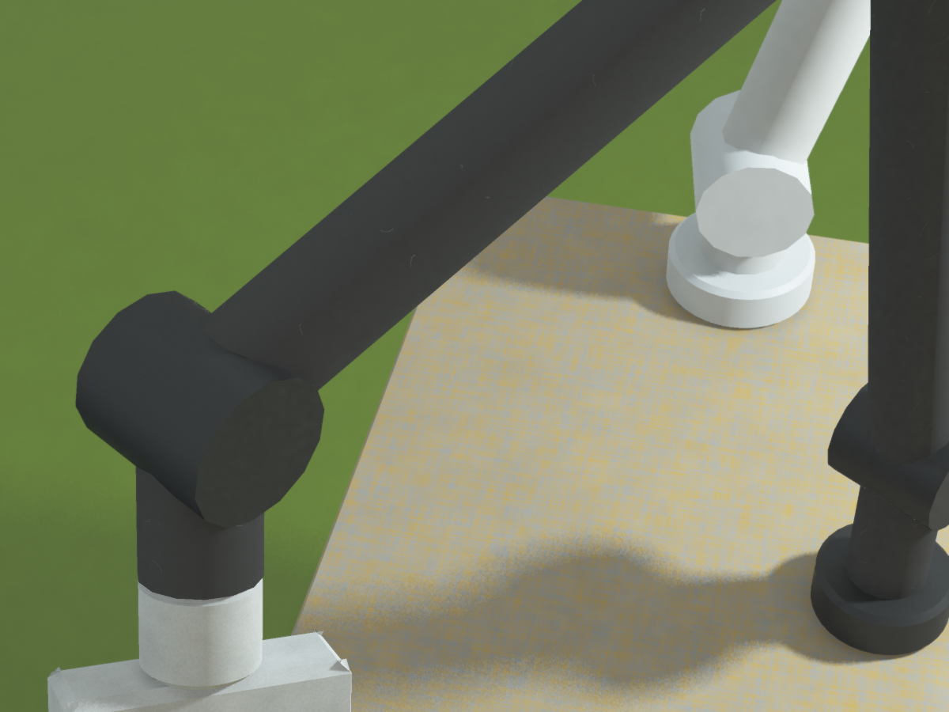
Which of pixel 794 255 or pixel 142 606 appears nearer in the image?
pixel 142 606

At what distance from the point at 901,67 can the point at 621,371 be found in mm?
546

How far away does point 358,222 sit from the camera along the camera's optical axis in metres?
0.785

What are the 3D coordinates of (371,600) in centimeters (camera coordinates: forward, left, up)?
(129.2, 6.5, -15.3)

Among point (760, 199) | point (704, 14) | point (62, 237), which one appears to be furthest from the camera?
point (62, 237)

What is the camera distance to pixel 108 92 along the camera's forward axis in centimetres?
286.2

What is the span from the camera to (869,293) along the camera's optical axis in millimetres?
1076

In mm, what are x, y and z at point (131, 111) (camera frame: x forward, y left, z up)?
(2830, 471, 336)

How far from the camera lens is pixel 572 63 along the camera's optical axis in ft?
2.589

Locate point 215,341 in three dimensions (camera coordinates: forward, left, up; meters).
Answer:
(0.781, 0.098, 0.006)

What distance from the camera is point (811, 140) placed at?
4.561 feet

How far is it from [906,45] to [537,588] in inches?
19.89

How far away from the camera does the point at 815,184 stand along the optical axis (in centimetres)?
271.3

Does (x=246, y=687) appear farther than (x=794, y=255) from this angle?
No

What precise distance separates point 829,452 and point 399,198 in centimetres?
48.6

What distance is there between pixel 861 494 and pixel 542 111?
506 mm

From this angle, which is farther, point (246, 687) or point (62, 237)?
point (62, 237)

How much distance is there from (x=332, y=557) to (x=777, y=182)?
0.390 metres

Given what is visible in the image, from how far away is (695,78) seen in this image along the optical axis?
288.4cm

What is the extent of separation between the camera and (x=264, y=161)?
2.749 metres

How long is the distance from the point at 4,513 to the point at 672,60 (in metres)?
1.637

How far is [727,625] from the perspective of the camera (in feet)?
4.191

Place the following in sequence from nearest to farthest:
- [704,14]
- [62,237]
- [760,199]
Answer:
[704,14] → [760,199] → [62,237]
